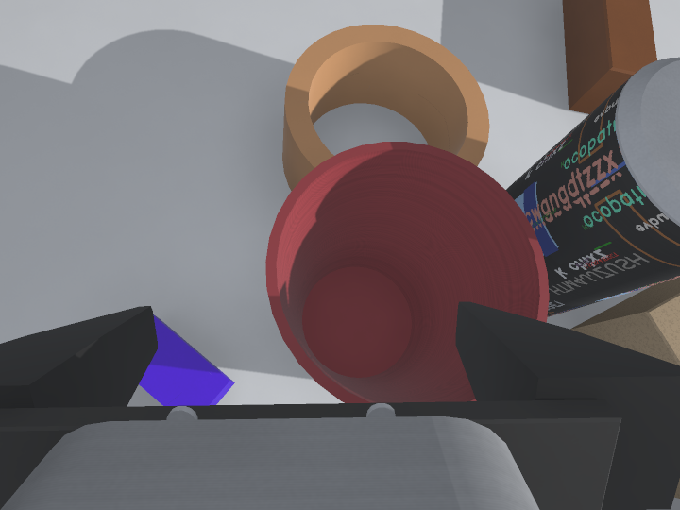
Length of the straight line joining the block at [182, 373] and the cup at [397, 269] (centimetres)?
About 10.7 cm.

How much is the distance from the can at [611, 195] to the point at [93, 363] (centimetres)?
About 14.9 cm.

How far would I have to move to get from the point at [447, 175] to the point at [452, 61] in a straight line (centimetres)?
About 9.8 cm.

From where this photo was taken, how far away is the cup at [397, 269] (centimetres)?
About 21.6 cm.

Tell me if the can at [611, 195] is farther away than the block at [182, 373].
No.

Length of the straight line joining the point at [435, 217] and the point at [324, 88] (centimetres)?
About 10.3 cm.

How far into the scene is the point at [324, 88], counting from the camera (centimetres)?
About 23.0 cm.

